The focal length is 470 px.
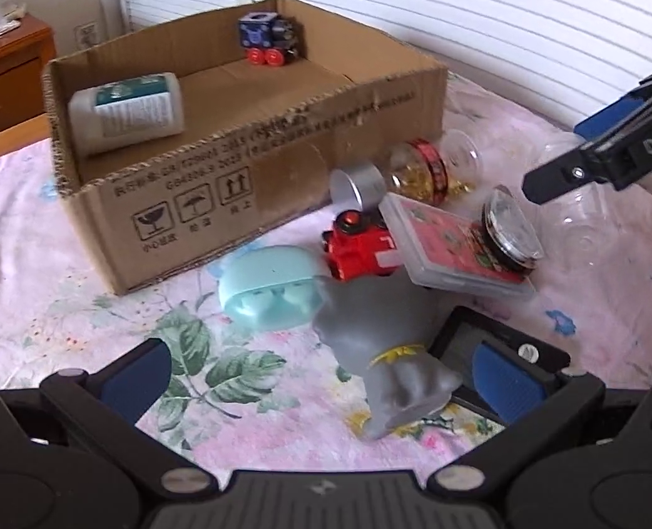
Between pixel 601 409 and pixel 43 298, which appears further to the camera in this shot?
pixel 43 298

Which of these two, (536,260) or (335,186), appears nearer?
(536,260)

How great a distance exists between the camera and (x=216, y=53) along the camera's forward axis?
0.435 meters

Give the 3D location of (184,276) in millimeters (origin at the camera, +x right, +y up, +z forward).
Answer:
(-82, -7, 263)

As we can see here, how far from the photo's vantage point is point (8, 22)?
0.915 metres

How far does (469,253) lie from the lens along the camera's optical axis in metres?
0.236

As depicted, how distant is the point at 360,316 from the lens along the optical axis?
0.198m

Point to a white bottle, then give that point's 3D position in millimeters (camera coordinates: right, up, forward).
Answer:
(127, 113), at (-141, 106, 298)

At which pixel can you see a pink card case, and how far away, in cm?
(453,244), 23.4 cm

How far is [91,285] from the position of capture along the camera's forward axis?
0.851 feet

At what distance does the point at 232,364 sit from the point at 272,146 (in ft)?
0.386

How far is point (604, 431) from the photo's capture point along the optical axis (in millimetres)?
83

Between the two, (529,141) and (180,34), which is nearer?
(529,141)

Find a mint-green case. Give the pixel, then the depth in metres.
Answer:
(268,297), 0.235 metres

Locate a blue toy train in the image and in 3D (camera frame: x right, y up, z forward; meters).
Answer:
(268, 39), at (-0.055, 0.217, 0.410)

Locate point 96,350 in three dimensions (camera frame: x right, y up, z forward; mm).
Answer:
(-124, -48, 227)

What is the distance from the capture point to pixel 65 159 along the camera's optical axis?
23.1 centimetres

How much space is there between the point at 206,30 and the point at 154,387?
403 millimetres

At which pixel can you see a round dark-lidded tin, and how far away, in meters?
(509, 232), 0.249 meters

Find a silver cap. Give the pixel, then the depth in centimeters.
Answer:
(360, 184), 26.2 centimeters

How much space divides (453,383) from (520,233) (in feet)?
0.388

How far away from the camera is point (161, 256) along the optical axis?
9.84 inches

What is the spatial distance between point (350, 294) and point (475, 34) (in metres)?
0.486
